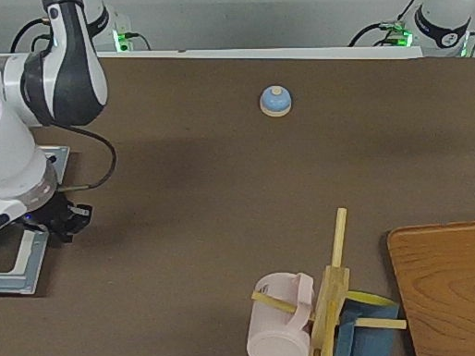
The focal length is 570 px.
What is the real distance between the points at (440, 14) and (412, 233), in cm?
55.2
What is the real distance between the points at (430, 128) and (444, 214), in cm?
20.3
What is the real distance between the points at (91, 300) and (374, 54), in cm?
78.3
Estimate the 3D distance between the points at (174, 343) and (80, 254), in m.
0.23
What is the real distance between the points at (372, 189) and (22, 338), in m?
0.64
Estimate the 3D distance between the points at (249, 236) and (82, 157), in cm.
35.8
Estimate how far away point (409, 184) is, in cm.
106.1
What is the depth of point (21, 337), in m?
0.88
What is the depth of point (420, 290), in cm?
92.3
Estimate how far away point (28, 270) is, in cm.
90.2
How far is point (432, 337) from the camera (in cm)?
88.2
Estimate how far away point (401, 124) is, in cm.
114.4
